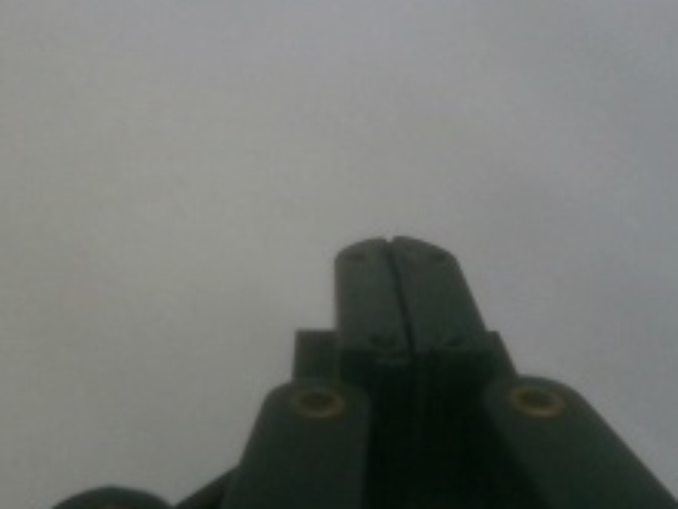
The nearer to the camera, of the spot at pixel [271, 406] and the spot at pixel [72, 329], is the spot at pixel [271, 406].
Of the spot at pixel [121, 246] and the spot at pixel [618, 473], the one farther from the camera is the spot at pixel [121, 246].
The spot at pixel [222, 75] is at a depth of 19.0 centimeters.
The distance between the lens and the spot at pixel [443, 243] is 17.5 centimeters.
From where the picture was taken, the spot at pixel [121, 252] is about 18.2 centimeters away.
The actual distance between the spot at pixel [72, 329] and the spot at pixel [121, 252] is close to 2.4 centimeters.
